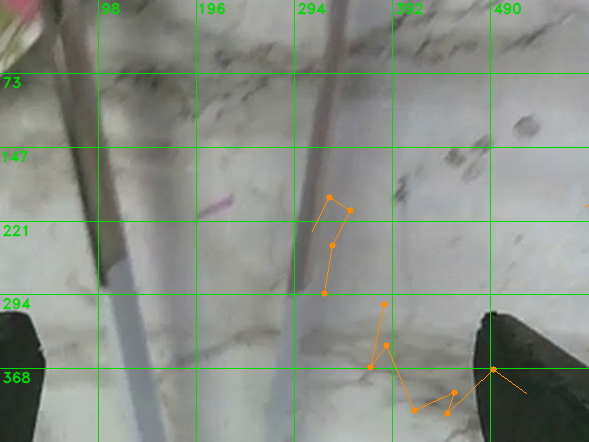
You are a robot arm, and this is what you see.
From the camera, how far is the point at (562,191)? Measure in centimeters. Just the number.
23.4
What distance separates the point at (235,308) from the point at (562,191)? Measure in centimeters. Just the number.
9.4
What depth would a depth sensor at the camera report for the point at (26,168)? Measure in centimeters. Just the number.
25.0
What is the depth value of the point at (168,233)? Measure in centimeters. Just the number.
25.1
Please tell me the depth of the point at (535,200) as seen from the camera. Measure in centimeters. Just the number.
23.6
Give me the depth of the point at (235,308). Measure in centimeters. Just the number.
25.7
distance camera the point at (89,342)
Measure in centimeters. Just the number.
26.6
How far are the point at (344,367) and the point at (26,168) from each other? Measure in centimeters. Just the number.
10.5
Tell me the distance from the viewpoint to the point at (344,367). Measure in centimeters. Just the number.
25.9
